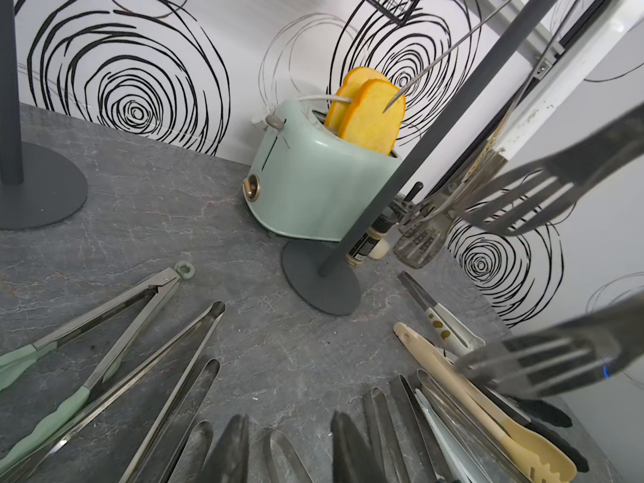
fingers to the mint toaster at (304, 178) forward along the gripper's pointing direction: 36 cm
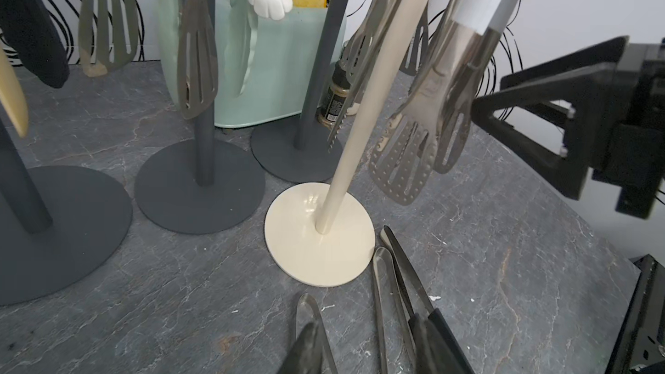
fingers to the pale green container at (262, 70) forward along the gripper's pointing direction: 35 cm
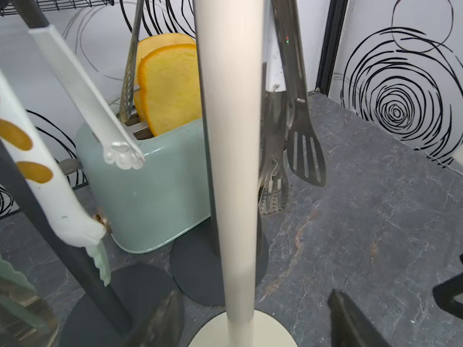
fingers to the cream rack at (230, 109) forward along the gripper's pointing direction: 2 cm
